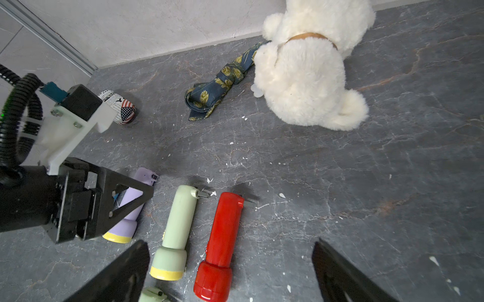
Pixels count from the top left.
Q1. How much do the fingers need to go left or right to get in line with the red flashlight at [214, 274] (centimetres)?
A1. 2.4 cm to the left or so.

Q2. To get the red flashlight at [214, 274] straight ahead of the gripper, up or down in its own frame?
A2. The gripper should go down.

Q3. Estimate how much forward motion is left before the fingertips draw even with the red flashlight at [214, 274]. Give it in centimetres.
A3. Something like 5.8 cm.

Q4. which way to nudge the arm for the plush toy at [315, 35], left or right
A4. Right, judging by the image.

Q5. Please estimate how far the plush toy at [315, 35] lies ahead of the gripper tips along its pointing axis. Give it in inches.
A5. About 7.8 in.

